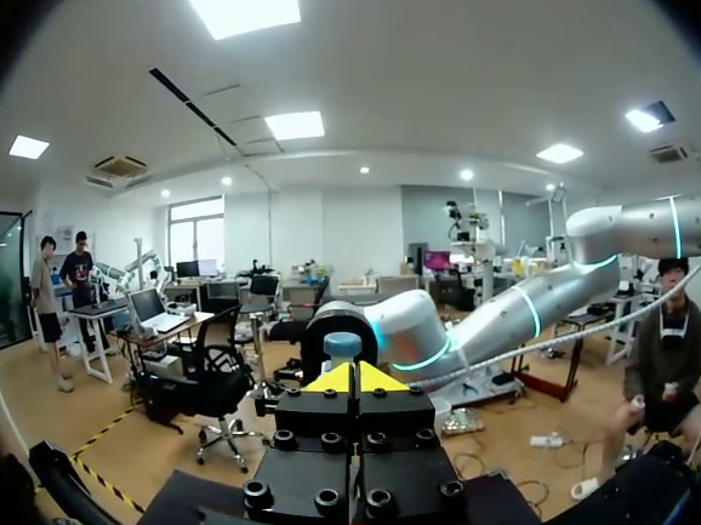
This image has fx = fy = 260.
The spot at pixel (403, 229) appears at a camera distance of 501cm.
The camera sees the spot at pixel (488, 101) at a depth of 192cm.
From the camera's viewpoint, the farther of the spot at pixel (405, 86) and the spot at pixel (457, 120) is the spot at pixel (457, 120).
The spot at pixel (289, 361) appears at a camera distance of 249cm.
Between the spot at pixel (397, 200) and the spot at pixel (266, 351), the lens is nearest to the spot at pixel (266, 351).
